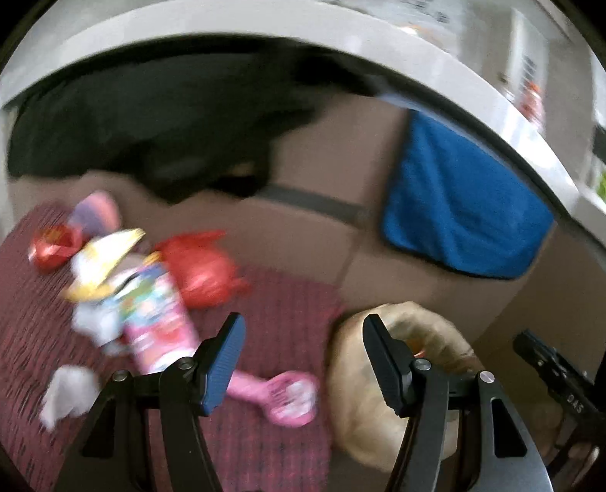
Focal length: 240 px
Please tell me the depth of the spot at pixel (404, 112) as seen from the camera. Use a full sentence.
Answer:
The camera is separated from the spot at pixel (404, 112) by 21 centimeters.
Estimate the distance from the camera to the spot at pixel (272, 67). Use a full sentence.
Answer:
Along the camera's viewing axis, the spot at pixel (272, 67) is 14 centimeters out.
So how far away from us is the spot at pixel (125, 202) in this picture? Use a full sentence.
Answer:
Measured from the camera, the spot at pixel (125, 202) is 27 centimeters away.
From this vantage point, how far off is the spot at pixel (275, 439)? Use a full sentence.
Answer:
From where the picture was taken, the spot at pixel (275, 439) is about 14 centimeters away.
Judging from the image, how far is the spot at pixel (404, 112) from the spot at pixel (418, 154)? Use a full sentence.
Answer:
In the real scene, the spot at pixel (404, 112) and the spot at pixel (418, 154) are separated by 5 centimeters, point to point.
